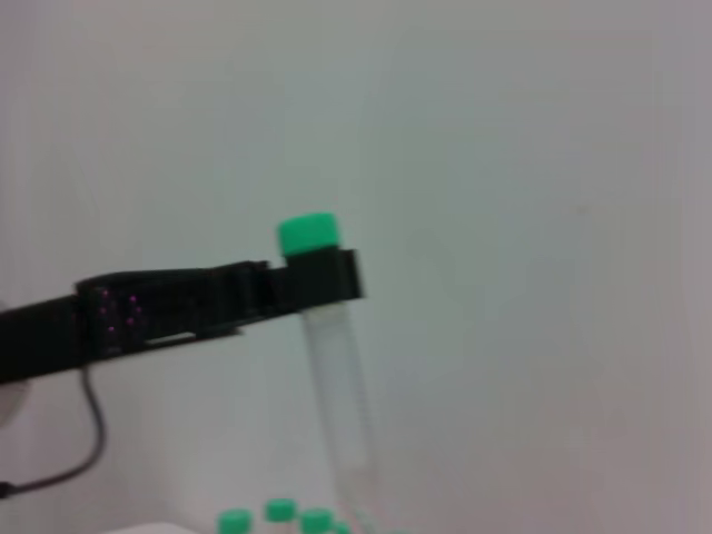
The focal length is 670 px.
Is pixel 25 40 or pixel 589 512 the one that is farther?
pixel 25 40

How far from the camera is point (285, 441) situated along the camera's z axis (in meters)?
0.609

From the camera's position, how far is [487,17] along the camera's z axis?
20.64 inches

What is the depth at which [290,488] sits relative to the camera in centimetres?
60.3

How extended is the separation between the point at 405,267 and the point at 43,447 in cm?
52.8

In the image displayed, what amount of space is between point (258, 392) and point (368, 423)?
130 mm

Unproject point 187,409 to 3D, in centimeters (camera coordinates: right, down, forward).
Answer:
(-17.5, 14.1, 67.4)

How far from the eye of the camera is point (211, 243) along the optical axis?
0.648 metres

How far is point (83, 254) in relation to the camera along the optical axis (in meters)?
0.727

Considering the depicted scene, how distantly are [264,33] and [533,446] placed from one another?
43.4 centimetres

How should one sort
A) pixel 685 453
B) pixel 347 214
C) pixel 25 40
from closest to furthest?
pixel 685 453 < pixel 347 214 < pixel 25 40

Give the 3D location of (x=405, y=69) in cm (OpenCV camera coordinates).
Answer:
(3.5, -16.5, 56.1)

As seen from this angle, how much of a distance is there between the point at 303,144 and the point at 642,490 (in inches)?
15.20

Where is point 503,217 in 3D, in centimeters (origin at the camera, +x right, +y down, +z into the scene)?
(10.3, -3.8, 49.8)

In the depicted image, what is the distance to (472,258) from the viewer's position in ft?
1.678

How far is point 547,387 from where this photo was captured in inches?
18.37

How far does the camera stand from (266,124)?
62.8 centimetres

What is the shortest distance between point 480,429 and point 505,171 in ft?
0.627

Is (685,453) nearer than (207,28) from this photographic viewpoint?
Yes

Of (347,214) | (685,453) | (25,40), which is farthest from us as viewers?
(25,40)

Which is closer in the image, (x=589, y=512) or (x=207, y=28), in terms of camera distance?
(x=589, y=512)

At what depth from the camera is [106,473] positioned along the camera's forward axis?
2.393 ft

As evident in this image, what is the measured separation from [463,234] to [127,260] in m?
0.367
